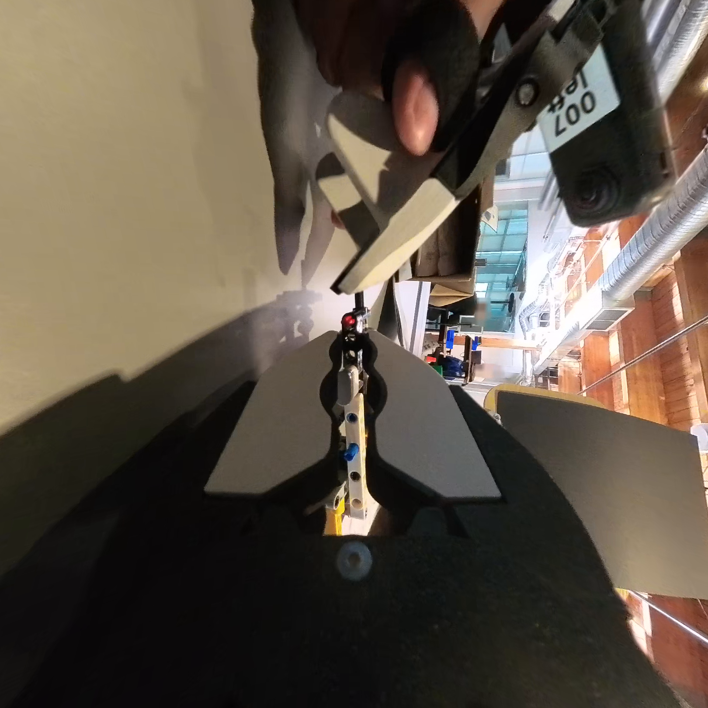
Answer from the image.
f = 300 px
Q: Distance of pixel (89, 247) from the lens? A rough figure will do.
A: The camera is 7 centimetres from pixel (89, 247).
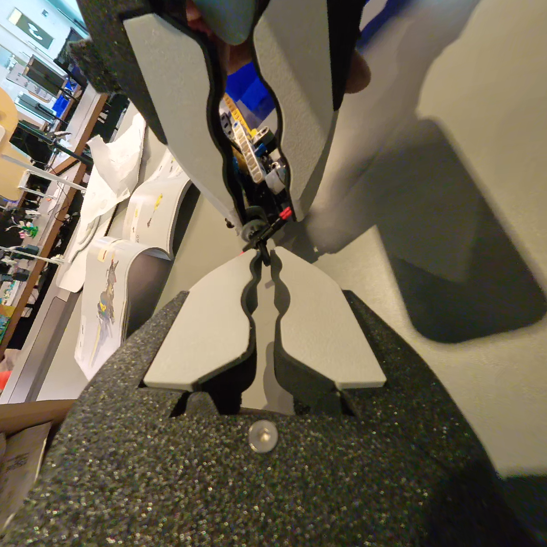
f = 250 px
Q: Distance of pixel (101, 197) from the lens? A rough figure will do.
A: The camera is 41 centimetres from pixel (101, 197).
